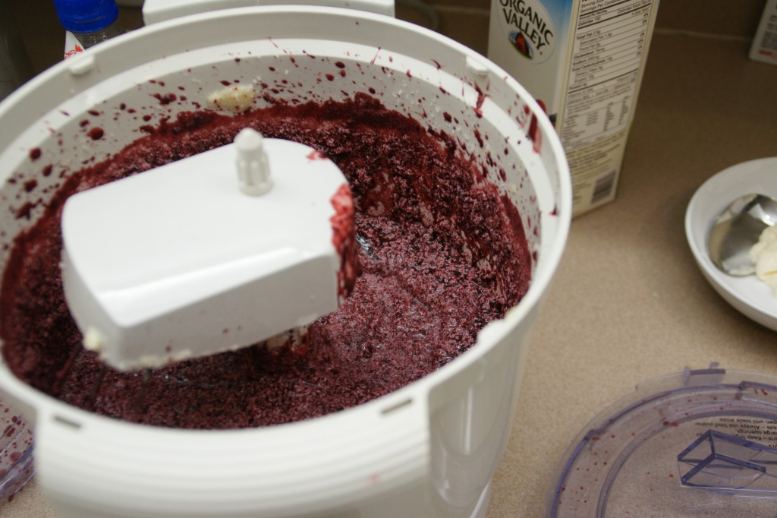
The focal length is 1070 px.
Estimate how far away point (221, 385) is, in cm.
57.8
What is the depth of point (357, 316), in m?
0.616
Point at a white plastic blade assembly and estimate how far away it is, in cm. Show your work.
Position in the image: (208, 251)
Endpoints: (66, 298), (350, 206)
Size in the image = sqrt((350 - 66)^2 + (298 - 206)^2) = 299 px
True size: about 13.5 cm
Depth = focal length * true size / size in the image = 1070 * 13.5 / 299 = 48.3 cm
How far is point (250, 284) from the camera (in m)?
0.474
